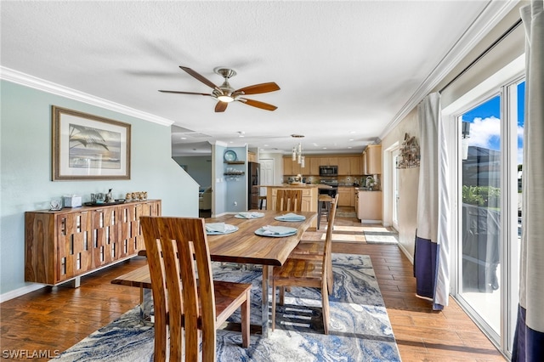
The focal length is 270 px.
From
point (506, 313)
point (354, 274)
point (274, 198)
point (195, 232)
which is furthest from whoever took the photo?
point (274, 198)

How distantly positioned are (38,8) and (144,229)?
156 centimetres

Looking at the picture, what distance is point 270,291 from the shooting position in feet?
9.03

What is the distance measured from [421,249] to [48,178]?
13.3ft

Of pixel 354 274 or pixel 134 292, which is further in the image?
pixel 354 274

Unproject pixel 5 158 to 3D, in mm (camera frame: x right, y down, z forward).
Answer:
(-2599, -220, 2623)

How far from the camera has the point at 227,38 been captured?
6.56 feet

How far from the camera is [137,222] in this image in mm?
3711

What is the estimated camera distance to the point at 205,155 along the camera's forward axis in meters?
11.7

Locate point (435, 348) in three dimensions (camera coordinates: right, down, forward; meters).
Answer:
(1.15, 1.18, 1.88)

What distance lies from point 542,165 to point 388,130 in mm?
4761

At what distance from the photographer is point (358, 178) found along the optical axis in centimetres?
1067

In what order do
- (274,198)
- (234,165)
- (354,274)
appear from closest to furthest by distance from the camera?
(354,274)
(274,198)
(234,165)

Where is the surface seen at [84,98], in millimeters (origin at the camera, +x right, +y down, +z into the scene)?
(-2346, -1027, 3367)

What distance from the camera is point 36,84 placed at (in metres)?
2.84

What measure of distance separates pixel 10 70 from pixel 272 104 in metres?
2.77

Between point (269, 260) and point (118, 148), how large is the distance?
11.3ft

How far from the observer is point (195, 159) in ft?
39.5

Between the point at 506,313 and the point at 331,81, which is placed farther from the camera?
the point at 331,81

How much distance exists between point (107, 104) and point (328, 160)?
8.19 m

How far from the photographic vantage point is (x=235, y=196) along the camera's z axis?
8453mm

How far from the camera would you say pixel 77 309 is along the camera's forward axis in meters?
2.45
